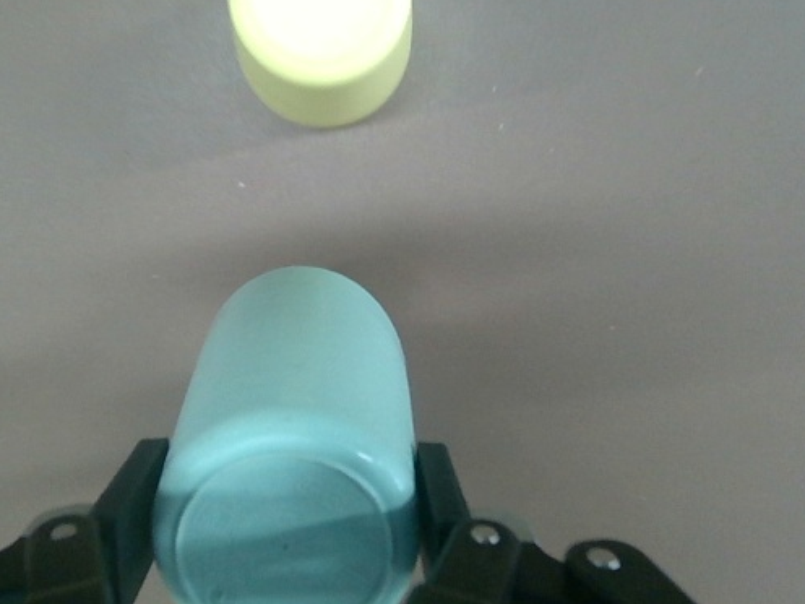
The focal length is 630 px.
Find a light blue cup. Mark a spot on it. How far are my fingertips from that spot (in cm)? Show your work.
Where the fingertips would meet: pixel (297, 473), depth ≈ 16.4 cm
Light blue cup: pixel (286, 530), depth ≈ 12.4 cm
Forward = object depth - fingertip depth = 12.4 - 16.4 = -4.0 cm
Right of the fingertips ≈ 0.0 cm
Down from the fingertips ≈ -0.3 cm
Total distance = √(forward² + right² + down²) = √((-4.0)² + 0.0² + (-0.3)²) = 4.0 cm
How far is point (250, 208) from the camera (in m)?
0.284
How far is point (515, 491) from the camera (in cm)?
30.3
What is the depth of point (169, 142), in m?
0.279
